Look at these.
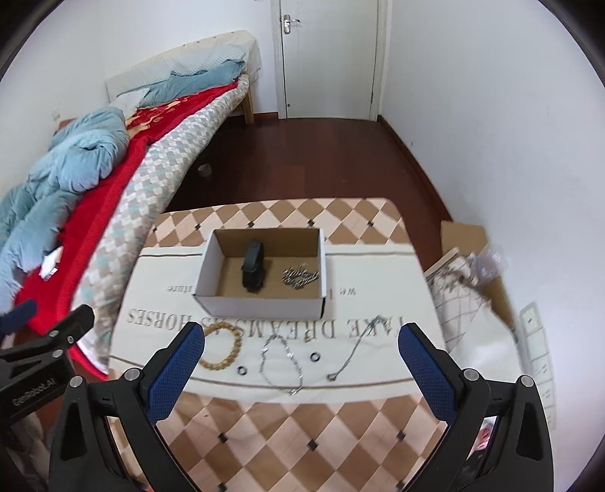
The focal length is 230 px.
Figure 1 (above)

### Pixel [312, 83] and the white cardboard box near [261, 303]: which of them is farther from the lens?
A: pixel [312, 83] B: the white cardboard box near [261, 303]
A: pixel [312, 83]

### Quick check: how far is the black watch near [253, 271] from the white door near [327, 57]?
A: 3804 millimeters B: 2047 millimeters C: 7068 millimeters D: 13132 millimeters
B: 2047 millimeters

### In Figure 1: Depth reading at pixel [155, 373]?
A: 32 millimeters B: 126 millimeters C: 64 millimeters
C: 64 millimeters

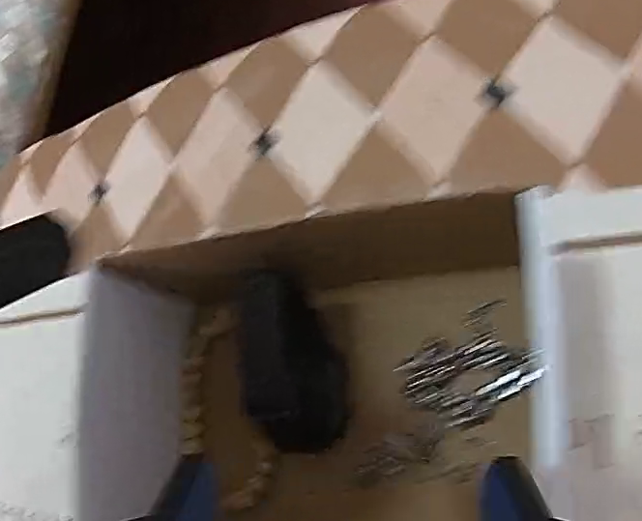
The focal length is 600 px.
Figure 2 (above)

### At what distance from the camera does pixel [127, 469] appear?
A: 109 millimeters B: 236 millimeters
B: 236 millimeters

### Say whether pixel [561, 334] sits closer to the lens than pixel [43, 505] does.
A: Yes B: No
A: Yes

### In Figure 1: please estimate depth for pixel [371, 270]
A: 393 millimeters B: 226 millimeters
A: 393 millimeters

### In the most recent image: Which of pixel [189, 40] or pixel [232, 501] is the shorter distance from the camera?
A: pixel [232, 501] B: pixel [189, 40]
A: pixel [232, 501]

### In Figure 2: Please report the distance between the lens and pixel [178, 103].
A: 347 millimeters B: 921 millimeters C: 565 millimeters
A: 347 millimeters

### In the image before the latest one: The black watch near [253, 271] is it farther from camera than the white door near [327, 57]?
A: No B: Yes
A: No

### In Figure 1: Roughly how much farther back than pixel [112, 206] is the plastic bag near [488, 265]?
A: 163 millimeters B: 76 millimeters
A: 163 millimeters

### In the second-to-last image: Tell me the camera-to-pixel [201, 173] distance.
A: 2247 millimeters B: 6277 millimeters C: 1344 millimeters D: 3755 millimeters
C: 1344 millimeters

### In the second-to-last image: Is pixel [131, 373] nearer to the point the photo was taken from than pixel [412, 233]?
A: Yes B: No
A: Yes

